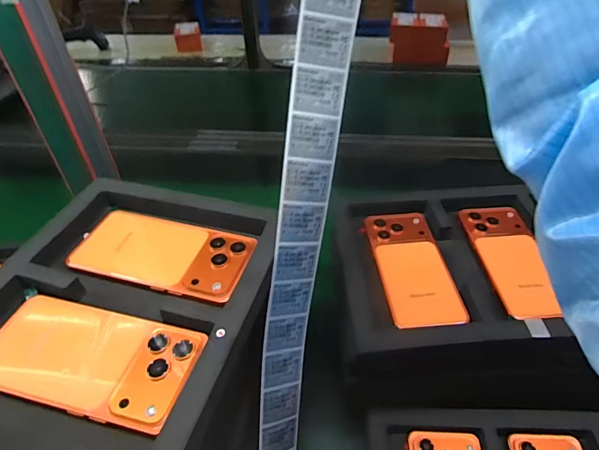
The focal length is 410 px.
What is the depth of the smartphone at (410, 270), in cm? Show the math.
Opposite edges: (398, 213), (434, 326)
Actual size across the line of sight ≈ 13.3 cm
Apparent size = √((434 - 398)² + (326 - 213)²) = 119 px
Depth = focal length × actual size / apparent size = 410 × 13.3 / 119 = 45.8 cm
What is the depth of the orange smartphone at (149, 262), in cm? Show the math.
Opposite edges: (83, 237), (243, 272)
Actual size across the line of sight ≈ 15.0 cm
Apparent size = √((243 - 83)² + (272 - 237)²) = 164 px
Depth = focal length × actual size / apparent size = 410 × 15.0 / 164 = 37.5 cm
